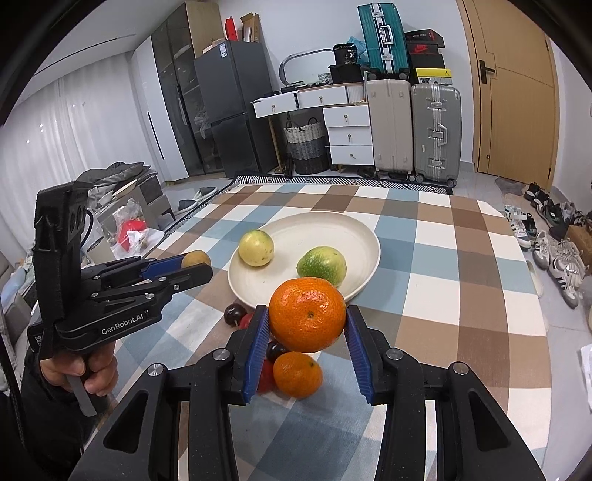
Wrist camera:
Rebuilding this photo as paper cutout layers, should the yellow-green fruit seen at (x=255, y=246) be placed in front of the orange seen at (x=307, y=309)?

No

If two balls were rolled at equal speed straight from the camera, one to the orange seen at (x=307, y=309) and one to the yellow-green fruit seen at (x=255, y=246), which object would be hit first, the yellow-green fruit seen at (x=255, y=246) or the orange seen at (x=307, y=309)?

The orange

